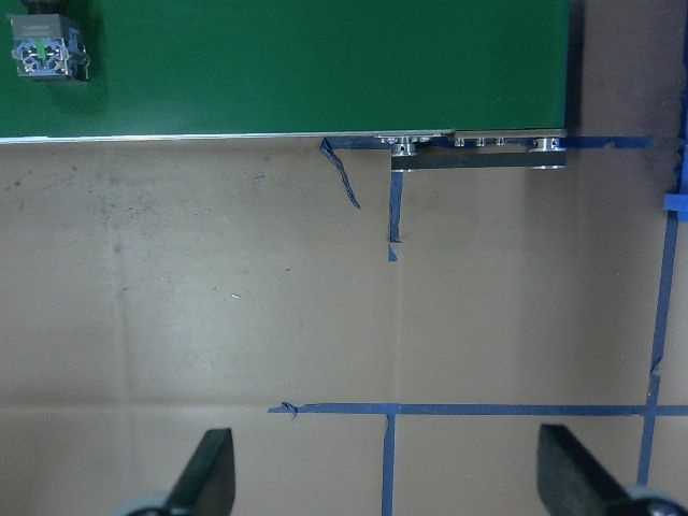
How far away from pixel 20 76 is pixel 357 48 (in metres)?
0.23

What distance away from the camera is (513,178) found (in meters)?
0.42

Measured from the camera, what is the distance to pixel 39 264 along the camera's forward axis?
1.461ft

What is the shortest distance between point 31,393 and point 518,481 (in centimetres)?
46.4

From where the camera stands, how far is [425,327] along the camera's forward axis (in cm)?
44.8

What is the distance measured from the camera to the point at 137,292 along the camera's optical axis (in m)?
0.45

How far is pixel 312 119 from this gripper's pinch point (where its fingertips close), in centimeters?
24.8

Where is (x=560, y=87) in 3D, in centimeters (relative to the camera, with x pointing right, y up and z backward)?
(14.8, 11.8, -34.6)

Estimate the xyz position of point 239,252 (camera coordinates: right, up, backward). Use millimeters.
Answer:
(-94, 5, -440)

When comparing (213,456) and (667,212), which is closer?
(213,456)

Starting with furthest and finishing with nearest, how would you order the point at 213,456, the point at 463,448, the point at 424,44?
the point at 463,448 → the point at 424,44 → the point at 213,456

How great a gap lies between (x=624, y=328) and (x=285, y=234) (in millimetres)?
311

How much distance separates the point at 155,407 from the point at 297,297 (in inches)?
6.74

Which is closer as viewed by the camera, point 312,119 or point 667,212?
point 312,119

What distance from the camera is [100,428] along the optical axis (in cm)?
47.0

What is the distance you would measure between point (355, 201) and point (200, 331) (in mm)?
182

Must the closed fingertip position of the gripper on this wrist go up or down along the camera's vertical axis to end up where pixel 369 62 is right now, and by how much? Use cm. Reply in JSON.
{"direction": "up", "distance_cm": 19.3}

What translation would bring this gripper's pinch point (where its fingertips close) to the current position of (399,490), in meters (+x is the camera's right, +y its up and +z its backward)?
(0.039, -0.163, -0.313)

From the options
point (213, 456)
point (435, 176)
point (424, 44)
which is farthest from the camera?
point (435, 176)

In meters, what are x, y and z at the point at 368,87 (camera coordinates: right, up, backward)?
(0.015, 0.119, -0.348)

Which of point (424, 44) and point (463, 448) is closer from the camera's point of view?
point (424, 44)

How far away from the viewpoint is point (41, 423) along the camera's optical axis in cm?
47.0

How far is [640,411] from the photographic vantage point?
1.496 feet

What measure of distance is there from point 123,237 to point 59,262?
6.3cm

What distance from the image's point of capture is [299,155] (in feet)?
1.40

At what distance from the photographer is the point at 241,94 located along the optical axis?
35.0cm

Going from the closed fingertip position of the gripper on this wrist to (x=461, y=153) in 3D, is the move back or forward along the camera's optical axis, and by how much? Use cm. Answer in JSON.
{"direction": "forward", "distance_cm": 20.8}
